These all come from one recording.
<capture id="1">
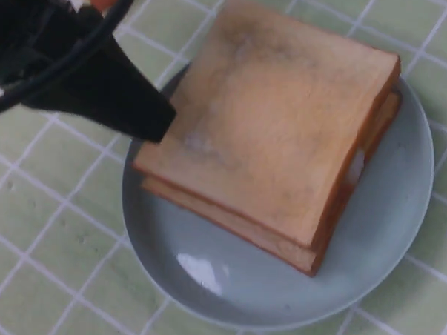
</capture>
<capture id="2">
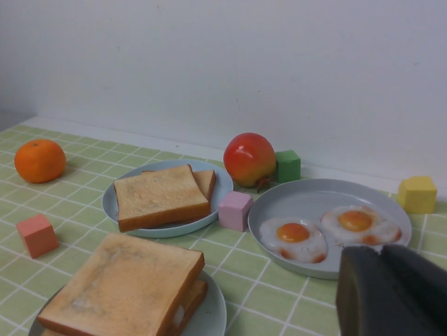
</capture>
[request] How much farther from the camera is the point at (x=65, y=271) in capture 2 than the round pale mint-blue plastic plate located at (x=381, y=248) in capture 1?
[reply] 11.9 centimetres
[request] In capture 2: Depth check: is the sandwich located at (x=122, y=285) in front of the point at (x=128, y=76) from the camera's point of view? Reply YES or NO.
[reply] YES
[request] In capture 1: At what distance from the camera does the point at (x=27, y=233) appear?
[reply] 44.3 centimetres
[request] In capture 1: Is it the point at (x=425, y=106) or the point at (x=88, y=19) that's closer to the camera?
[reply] the point at (x=88, y=19)
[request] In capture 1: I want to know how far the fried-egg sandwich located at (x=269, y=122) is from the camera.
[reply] 37.2 centimetres
